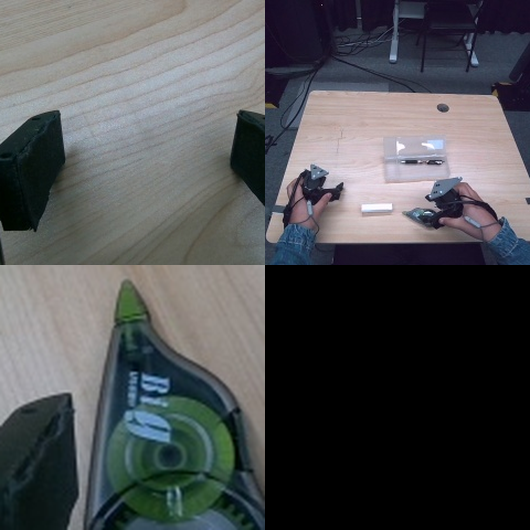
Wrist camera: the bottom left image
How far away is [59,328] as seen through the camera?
0.153 meters

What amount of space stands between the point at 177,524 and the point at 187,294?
0.069m

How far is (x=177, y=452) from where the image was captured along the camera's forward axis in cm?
12.2

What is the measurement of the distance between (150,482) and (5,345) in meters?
0.064

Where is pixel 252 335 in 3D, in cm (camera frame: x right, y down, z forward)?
(3.5, -1.8, 14.3)

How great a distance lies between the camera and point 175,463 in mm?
122

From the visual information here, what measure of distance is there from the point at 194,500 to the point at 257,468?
2.3 cm

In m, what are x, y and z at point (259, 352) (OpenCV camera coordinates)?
(0.036, -0.013, 0.141)

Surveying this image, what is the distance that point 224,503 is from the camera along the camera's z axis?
0.118 metres

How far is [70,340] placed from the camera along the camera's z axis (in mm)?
151

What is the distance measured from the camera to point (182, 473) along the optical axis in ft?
0.396

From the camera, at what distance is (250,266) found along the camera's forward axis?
0.494 ft

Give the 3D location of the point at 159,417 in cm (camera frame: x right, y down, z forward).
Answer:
(0.7, 0.5, 12.6)

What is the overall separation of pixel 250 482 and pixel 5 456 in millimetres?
65

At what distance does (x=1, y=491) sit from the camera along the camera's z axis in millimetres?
68

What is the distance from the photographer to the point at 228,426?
124mm
